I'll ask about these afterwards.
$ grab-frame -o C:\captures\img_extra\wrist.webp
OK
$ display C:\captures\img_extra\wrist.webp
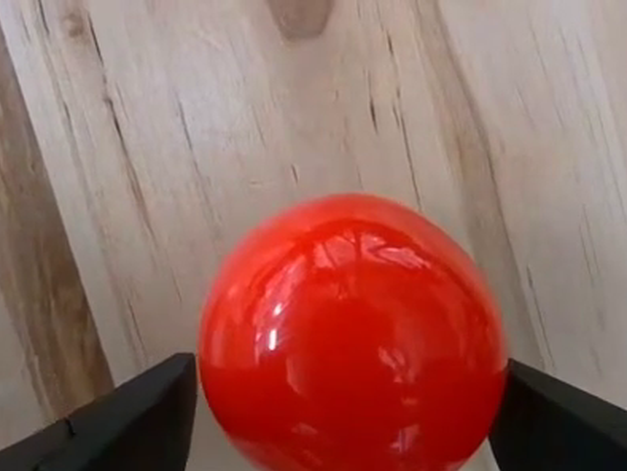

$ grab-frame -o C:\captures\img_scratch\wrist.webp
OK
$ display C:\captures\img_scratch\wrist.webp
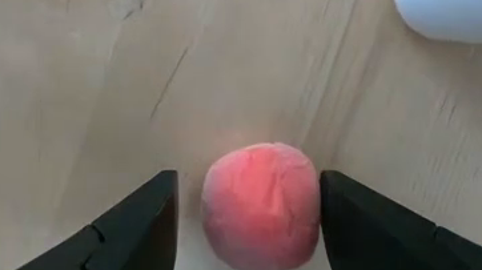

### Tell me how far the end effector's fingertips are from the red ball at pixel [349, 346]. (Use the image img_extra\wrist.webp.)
3.3 cm

